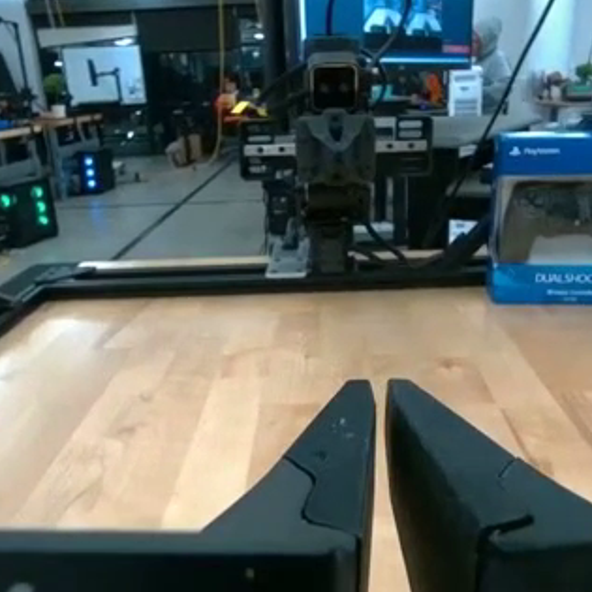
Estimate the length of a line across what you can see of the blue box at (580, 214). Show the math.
Real size ≈ 18.4 cm
Edge pixels: (580, 132), (580, 303)
Size in pixels = 303 - 132 = 171 px
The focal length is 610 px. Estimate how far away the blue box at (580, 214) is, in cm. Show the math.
Distance from the camera = focal length × real size / size in pixels = 610 × 18.4 / 171 = 65.6 cm
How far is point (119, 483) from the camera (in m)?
0.401
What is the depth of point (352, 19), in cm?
122.4
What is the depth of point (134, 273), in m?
0.814
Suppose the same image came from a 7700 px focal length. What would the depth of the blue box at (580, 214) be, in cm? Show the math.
Distance from the camera = focal length × real size / size in pixels = 7700 × 18.4 / 171 = 828.5 cm
